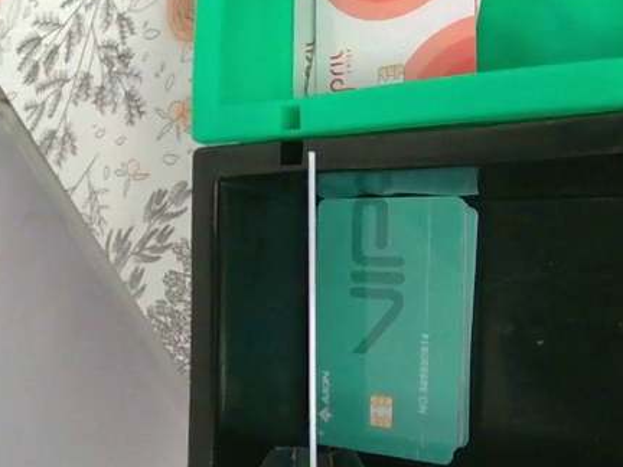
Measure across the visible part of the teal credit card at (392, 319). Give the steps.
Physical span ~ 8.9 cm
Edges: (387, 454), (398, 197)
Span in pixels = sqrt((398 - 387)**2 + (454 - 197)**2) = 257 px
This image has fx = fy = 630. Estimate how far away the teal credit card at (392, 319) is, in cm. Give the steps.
Depth = focal length * physical span / span in pixels = 630 * 8.9 / 257 = 21.8 cm
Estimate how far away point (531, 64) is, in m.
0.215
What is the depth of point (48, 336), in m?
0.313
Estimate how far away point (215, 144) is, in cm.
18.8
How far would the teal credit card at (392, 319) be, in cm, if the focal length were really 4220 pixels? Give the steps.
Depth = focal length * physical span / span in pixels = 4220 * 8.9 / 257 = 146.1 cm
